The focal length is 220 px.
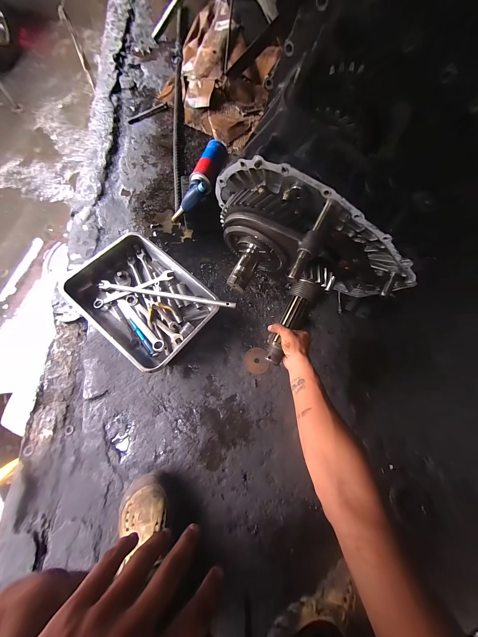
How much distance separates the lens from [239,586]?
46.5 centimetres

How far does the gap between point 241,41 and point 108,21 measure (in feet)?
1.992

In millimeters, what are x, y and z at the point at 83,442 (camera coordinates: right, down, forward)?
(-390, 312, 545)

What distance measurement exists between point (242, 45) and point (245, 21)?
10.4cm

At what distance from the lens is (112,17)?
0.977m

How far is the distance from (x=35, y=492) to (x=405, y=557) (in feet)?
2.839

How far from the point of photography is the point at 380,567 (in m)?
0.217

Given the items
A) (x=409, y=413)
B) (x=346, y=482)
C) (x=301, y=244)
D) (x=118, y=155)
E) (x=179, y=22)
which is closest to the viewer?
(x=346, y=482)

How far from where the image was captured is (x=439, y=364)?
0.716m

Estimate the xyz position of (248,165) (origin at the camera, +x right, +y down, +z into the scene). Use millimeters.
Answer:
(19, -300, 426)

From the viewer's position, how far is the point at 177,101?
899mm

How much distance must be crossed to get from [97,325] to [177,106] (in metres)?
0.951

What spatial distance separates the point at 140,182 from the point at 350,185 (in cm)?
74.9

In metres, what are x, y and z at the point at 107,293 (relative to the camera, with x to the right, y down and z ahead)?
(-0.402, -0.077, 0.661)

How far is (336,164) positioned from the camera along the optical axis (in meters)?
0.391

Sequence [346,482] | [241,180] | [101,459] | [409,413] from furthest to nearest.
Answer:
[409,413] > [101,459] > [241,180] > [346,482]

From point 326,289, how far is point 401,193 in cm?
22.5

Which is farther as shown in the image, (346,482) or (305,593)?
(305,593)

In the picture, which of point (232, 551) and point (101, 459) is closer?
point (232, 551)

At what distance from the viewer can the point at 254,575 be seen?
0.481 meters

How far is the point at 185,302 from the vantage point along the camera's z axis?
67.7 cm

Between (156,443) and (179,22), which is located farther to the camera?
(179,22)

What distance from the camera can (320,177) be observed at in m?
0.386
